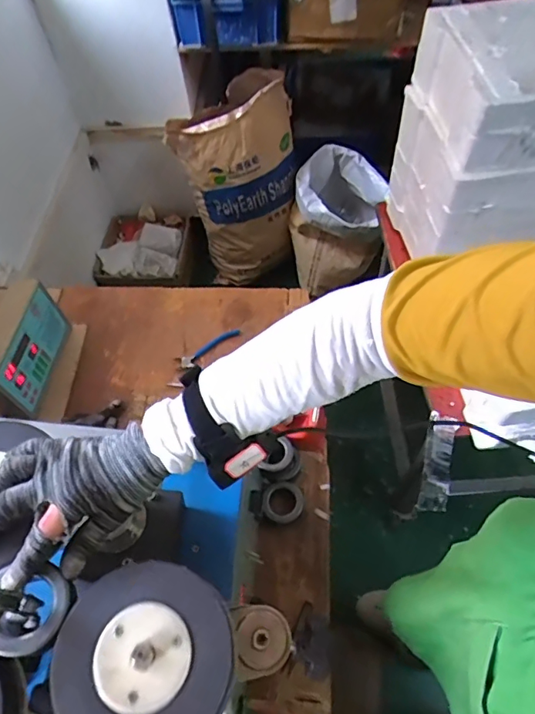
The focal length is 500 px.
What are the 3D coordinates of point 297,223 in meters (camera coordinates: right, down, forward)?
(0.103, -0.462, 1.731)

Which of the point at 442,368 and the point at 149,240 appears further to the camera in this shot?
the point at 149,240

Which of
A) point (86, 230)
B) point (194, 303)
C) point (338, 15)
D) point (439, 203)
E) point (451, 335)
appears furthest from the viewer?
point (86, 230)

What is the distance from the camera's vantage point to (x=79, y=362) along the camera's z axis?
1012 millimetres

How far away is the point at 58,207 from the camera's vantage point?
63.36 inches

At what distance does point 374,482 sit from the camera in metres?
1.51

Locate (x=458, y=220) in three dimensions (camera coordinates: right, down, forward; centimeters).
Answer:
(33.2, -23.7, 86.6)

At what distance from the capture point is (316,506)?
839 mm

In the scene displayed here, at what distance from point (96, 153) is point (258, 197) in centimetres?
58.4

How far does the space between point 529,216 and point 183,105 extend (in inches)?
42.63

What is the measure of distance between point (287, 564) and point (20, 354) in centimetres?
59.4

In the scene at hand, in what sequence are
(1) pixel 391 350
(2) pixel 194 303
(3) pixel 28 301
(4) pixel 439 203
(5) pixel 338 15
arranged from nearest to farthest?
(1) pixel 391 350
(4) pixel 439 203
(3) pixel 28 301
(2) pixel 194 303
(5) pixel 338 15

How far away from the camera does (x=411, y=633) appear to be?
79.6 centimetres

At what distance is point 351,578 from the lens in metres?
1.41

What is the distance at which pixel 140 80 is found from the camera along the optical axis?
1474mm

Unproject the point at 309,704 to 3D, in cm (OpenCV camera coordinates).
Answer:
(5.8, 48.0, 68.9)

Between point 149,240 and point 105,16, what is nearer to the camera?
point 105,16

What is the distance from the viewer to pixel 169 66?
1.43 meters

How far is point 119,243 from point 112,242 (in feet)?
0.15

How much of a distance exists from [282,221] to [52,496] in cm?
145.1

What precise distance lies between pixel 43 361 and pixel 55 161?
0.88 metres

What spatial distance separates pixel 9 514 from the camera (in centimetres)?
39.2

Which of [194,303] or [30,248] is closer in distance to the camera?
[194,303]
